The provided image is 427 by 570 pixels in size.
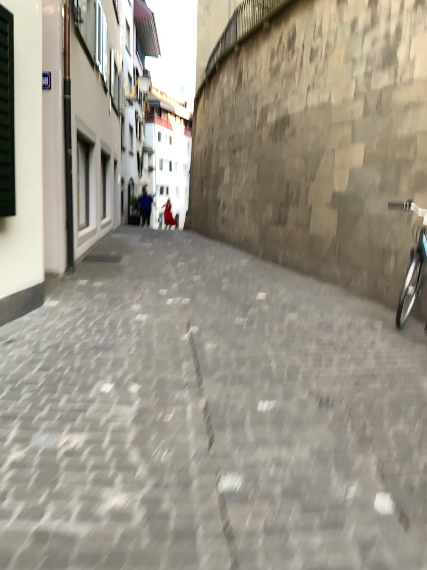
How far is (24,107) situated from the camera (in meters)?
3.97

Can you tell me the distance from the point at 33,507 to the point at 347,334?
301 cm

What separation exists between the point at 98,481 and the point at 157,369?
53.1 inches

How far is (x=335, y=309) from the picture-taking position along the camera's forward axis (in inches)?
189

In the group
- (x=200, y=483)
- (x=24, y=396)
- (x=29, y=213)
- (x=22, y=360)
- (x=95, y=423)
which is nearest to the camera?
(x=200, y=483)

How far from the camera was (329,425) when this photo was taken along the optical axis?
2.60m

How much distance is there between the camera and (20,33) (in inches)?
151

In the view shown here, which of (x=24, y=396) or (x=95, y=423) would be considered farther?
(x=24, y=396)

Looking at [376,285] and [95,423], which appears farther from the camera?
[376,285]

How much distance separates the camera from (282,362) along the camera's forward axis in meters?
3.52

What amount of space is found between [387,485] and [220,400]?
109 centimetres

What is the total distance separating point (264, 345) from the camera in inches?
154

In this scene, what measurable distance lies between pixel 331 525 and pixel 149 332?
260 centimetres

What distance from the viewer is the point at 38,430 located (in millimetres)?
2357

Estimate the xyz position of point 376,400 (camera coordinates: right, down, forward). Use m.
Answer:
(1.00, 0.74, 2.89)

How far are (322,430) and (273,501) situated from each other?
70cm

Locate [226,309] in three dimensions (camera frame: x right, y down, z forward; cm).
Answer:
(15, 32, 489)

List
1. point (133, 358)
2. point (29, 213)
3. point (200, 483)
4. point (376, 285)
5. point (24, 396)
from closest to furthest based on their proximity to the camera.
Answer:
point (200, 483) < point (24, 396) < point (133, 358) < point (29, 213) < point (376, 285)

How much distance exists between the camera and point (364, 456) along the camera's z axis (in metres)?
2.30

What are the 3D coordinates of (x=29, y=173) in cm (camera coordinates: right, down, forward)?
(-160, -91, 412)

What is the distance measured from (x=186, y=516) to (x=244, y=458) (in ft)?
1.63

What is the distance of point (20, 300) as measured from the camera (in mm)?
4223
